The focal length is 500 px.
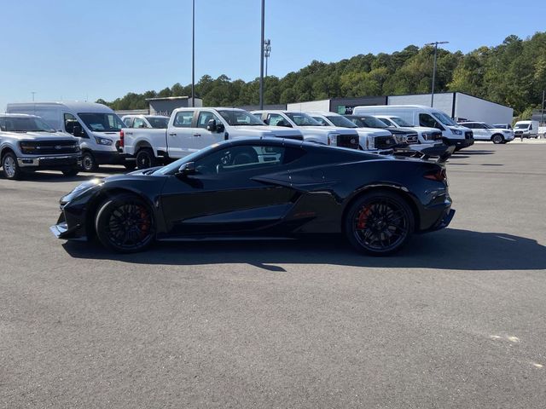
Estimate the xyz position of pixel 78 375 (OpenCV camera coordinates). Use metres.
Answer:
(-1.23, 1.08, 3.15)

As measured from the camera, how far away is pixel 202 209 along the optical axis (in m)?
5.91

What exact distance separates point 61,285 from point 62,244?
1751mm

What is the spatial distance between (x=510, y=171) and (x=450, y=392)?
1536 centimetres

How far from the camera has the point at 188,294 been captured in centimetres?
461

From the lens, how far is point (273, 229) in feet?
19.3

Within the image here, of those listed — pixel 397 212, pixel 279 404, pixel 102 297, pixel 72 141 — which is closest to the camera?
pixel 279 404

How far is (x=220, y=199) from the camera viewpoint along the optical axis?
5.91 meters

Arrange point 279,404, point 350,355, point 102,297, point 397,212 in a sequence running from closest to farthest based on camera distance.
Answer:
point 279,404, point 350,355, point 102,297, point 397,212

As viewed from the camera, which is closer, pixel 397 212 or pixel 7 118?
pixel 397 212

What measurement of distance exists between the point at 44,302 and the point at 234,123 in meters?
10.5

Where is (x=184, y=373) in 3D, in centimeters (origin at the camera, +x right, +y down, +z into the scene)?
(-56, 108, 318)

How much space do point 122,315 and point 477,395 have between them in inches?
107

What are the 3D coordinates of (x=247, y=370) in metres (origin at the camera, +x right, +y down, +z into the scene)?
(-0.16, 1.07, 3.22)

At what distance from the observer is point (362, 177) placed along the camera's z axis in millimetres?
5789

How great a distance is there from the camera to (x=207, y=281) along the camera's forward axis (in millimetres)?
4969

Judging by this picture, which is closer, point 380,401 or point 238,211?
point 380,401

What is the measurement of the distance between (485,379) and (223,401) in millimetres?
1616

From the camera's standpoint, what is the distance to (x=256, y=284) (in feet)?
16.0

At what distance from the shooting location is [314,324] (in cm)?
391

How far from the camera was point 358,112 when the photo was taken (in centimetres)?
2888

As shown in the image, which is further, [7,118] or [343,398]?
[7,118]

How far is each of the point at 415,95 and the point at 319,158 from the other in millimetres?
50559
